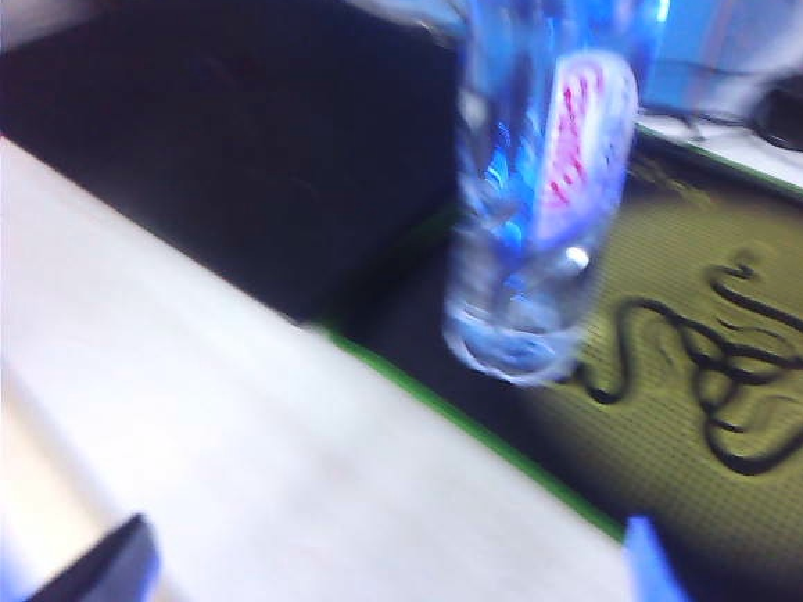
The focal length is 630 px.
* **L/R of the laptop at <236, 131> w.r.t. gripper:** left
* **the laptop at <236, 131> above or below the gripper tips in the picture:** above
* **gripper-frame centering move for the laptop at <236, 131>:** left 12.2 cm; down 4.2 cm
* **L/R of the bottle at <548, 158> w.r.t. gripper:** right
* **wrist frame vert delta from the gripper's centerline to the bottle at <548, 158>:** up 0.9 cm
